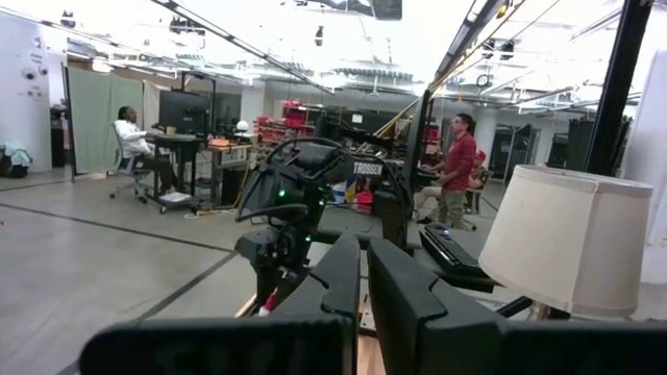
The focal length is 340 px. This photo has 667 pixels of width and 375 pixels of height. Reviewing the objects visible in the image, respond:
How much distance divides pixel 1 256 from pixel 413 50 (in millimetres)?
4481

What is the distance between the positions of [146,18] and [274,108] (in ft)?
6.598

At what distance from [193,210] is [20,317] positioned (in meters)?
1.853

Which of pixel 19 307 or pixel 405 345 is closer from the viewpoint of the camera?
pixel 405 345

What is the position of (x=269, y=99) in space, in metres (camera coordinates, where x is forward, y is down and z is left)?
(4.797, -1.302, 0.952)

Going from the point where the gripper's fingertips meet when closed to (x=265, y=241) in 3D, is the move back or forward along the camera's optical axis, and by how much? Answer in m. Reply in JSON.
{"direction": "forward", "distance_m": 0.353}

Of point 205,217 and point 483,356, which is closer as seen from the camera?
point 483,356

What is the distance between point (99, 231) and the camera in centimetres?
285.7

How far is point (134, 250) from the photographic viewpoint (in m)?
2.623

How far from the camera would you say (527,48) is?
13.658ft

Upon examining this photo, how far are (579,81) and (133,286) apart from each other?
5194mm

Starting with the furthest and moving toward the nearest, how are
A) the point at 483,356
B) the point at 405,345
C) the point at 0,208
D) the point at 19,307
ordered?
the point at 0,208 > the point at 19,307 > the point at 405,345 > the point at 483,356

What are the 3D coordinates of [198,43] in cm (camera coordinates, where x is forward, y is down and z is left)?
(459.7, -202.7, 189.0)

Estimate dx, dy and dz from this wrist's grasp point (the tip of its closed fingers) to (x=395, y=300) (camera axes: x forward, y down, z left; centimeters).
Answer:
(-3.5, 0.5, -0.3)

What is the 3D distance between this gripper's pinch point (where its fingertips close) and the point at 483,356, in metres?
0.069

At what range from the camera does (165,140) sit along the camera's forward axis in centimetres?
356.5

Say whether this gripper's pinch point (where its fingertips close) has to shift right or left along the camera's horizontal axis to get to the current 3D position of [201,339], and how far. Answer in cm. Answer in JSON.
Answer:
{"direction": "left", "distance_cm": 2.4}

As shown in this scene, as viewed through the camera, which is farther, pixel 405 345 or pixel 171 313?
pixel 171 313

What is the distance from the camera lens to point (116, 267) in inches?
93.20

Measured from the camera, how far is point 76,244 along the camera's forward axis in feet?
8.601

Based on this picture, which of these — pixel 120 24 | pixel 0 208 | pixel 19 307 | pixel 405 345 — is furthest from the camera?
pixel 120 24

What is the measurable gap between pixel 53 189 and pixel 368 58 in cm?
406.7

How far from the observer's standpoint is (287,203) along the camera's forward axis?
0.448m

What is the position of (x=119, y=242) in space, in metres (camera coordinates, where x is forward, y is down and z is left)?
(2.729, 0.418, 1.770)

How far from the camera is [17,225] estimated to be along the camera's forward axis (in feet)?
9.291

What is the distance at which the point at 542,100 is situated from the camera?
14.208 ft

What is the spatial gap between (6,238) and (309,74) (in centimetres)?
358.6
